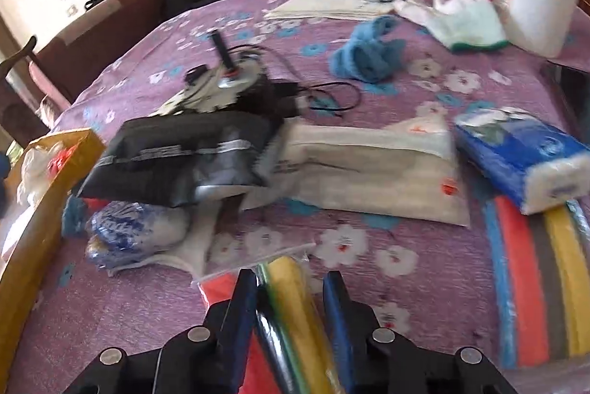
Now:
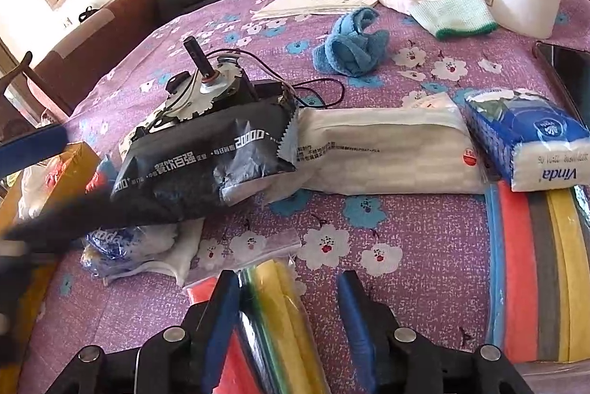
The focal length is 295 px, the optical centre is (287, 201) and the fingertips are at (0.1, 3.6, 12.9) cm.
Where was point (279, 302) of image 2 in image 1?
[295, 300]
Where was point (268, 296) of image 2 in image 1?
[284, 294]
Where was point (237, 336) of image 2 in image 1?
[256, 334]
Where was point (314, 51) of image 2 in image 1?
[332, 55]
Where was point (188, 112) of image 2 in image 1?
[207, 105]
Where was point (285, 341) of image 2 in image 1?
[302, 340]
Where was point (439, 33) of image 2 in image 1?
[453, 46]
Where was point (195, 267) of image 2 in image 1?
[207, 261]
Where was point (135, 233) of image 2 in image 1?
[145, 223]
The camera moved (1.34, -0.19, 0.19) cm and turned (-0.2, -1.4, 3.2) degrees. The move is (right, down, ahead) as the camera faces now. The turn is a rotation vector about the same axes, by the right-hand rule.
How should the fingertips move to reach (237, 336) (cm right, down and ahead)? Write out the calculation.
Match in image 1: (256, 334)
Lens distortion: large, but it mostly cancels out here
With the camera's turn undone = (256, 334) rotated by (0.2, 1.4, -3.2) degrees = (271, 334)
Disparity in x = 271 − 237 = 34 px
Pixels from centre = 271 − 287 = -16 px
Depth = (focal length × move right − pixels from centre × move ahead) ÷ disparity = (295 × 1.34 − (-16) × 0.19) ÷ 34 = (395.3 − (-3.04)) ÷ 34 = 398.34 ÷ 34 = 11.7 cm
Right of the camera ≈ -2.1 cm
Down from the camera ≈ 5.8 cm
Offset = (right, down, depth) − fingertips = (-2.1, 5.8, 11.7) − (0.1, 3.6, 12.9) = (-2.2, 2.2, -1.2) cm
Between the fingers? maybe
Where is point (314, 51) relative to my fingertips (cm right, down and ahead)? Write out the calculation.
Match in image 1: (332, 55)
Lens distortion: too large to triangulate
Depth ≈ 20.7 cm
Right of the camera ≈ 2.1 cm
Down from the camera ≈ -11.6 cm
Offset = (right, down, depth) − fingertips = (2.1, -11.6, 20.7) − (0.1, 3.6, 12.9) = (2.0, -15.2, 7.8) cm
Between the fingers? no
